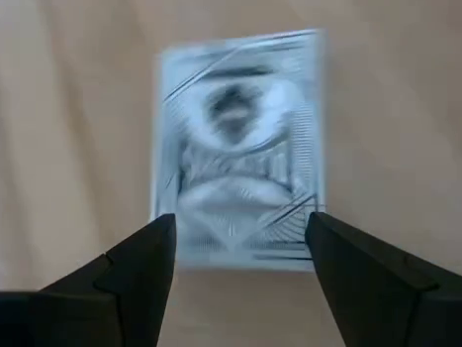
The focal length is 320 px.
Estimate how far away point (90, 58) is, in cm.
14.9
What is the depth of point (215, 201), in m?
0.12
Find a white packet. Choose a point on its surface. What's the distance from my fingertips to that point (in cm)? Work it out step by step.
Where the fingertips would meet: at (242, 225), depth ≈ 10.9 cm
White packet: at (236, 147), depth ≈ 11.8 cm
Forward = object depth - fingertip depth = 11.8 - 10.9 = 0.9 cm
Right of the fingertips ≈ -0.1 cm
Down from the fingertips ≈ -2.7 cm
Total distance = sqrt(forward^2 + right^2 + down^2) = sqrt(0.9^2 + (-0.1)^2 + (-2.7)^2) = 2.8 cm
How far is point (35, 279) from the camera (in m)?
0.14
